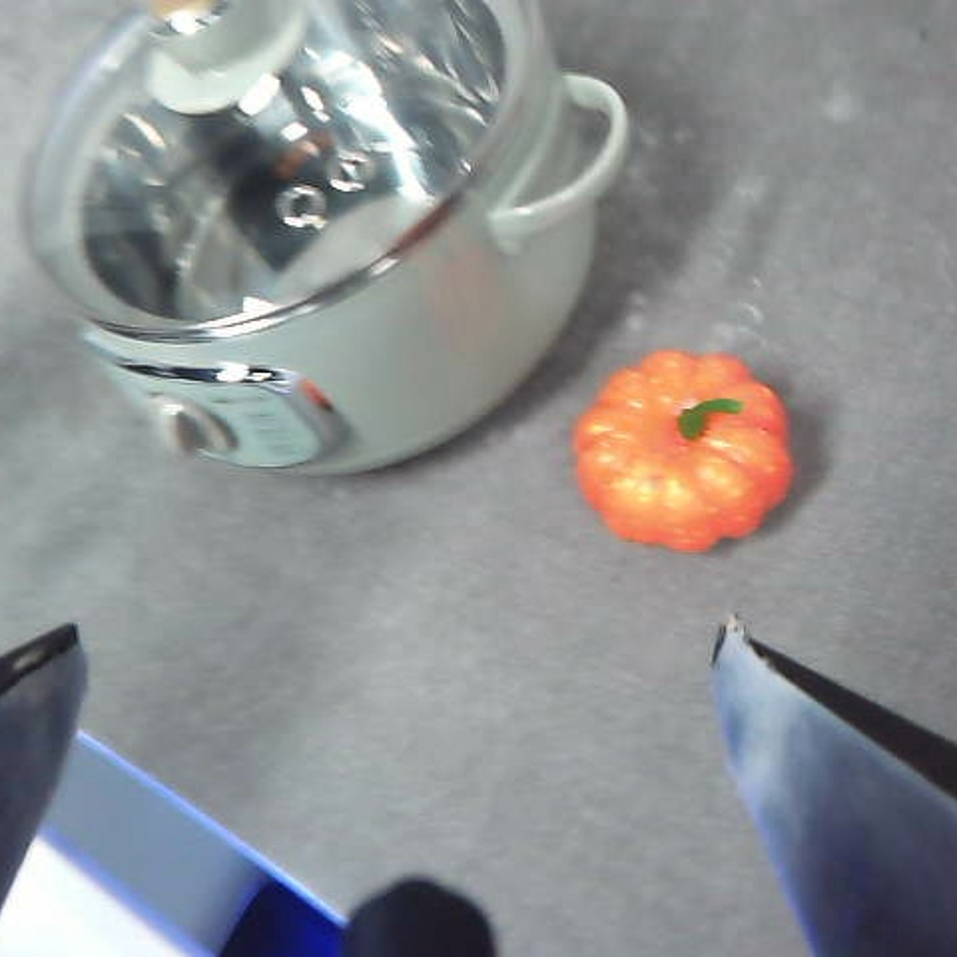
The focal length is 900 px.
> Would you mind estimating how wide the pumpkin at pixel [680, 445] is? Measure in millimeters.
Probably around 81 mm.
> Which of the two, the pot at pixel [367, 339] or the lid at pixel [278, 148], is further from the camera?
I'd go with the lid.
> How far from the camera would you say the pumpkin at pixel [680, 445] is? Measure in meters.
That's 0.341 m.
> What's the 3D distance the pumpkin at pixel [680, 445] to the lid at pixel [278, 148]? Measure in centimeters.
Best guess: 27.7 cm.
